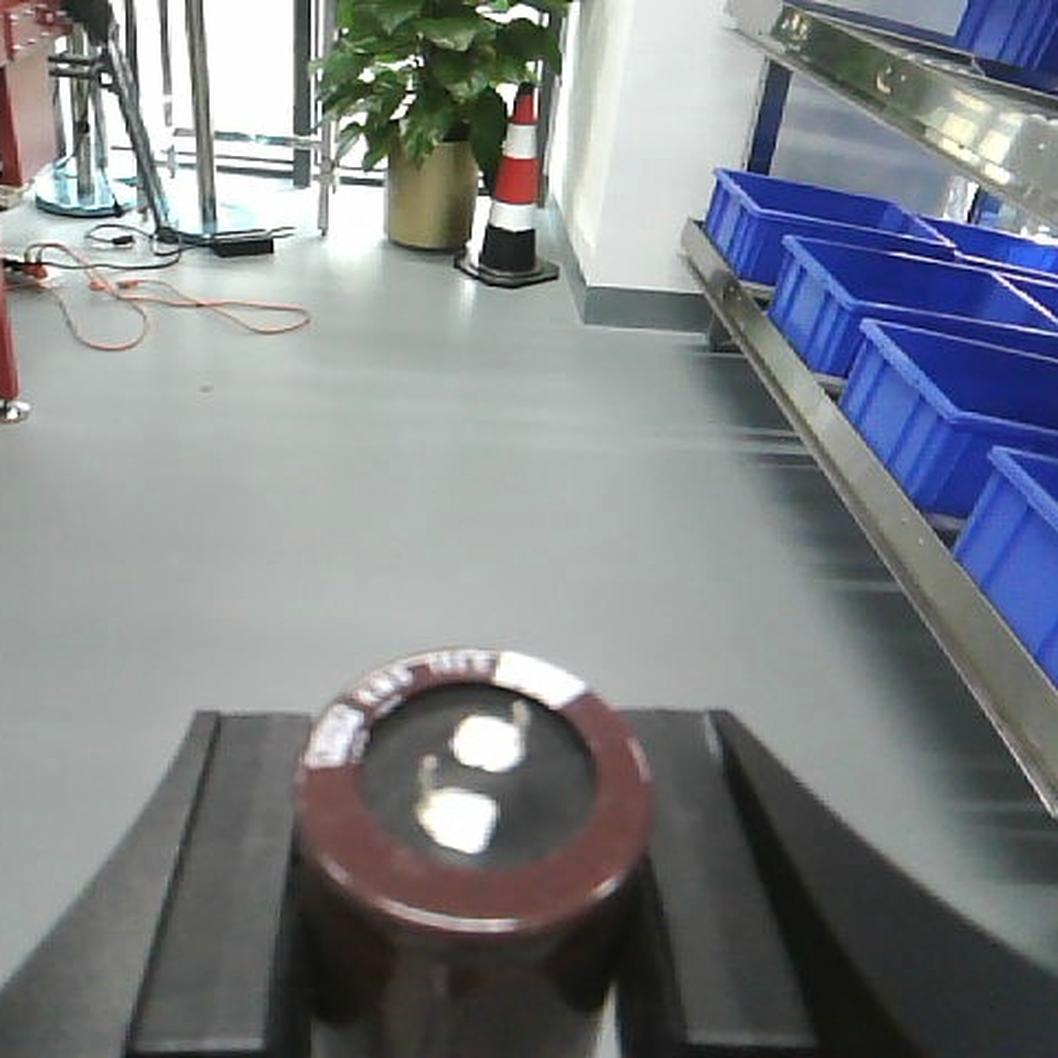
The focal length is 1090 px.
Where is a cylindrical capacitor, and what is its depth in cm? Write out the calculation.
Location: (472, 799)
Opposite edges: (303, 853), (642, 853)
Size in the image = 642 - 303 = 339 px
Physical size ≈ 2.8 cm
Depth = focal length × physical size / size in the image = 1090 × 2.8 / 339 = 9.0 cm
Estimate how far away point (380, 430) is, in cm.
237.0
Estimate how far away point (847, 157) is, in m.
2.791
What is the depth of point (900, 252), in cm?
237.7
